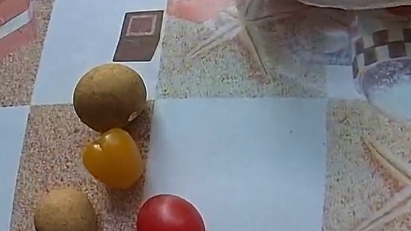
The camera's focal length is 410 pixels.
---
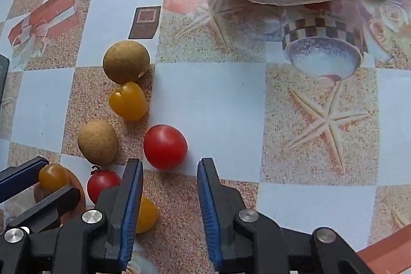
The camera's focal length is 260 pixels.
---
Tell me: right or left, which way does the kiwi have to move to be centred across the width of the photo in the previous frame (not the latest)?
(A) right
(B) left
(A) right
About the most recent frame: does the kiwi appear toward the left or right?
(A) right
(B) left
(B) left
